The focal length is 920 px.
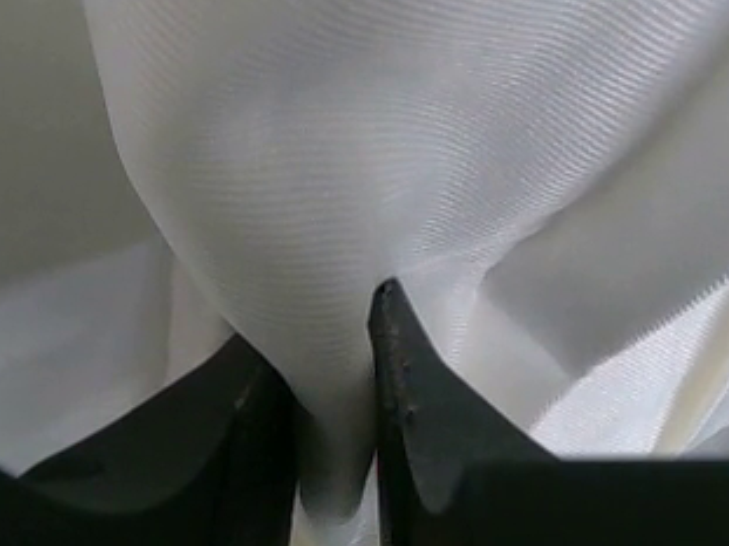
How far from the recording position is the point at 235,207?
12.2 cm

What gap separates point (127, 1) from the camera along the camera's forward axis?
111mm

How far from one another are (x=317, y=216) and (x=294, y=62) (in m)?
0.021

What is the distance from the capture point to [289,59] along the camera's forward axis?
11.9 cm

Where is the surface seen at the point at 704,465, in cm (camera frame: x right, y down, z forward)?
(1.3, 0.7, 3.4)

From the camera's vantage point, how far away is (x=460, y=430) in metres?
0.088

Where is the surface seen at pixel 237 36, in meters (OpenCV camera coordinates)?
(-0.016, -0.030, 0.115)

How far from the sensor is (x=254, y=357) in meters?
0.111

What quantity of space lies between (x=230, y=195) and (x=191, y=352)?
0.058m

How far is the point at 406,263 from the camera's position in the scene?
150 mm

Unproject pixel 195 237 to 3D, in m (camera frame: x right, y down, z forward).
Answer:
(-0.023, -0.005, 0.123)

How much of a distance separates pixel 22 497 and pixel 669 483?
2.7 centimetres

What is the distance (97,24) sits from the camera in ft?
0.376

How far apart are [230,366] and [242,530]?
0.091 feet

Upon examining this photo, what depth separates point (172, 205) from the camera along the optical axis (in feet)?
0.400

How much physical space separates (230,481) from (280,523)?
0.035 meters

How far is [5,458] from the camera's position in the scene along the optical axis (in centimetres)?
15.9
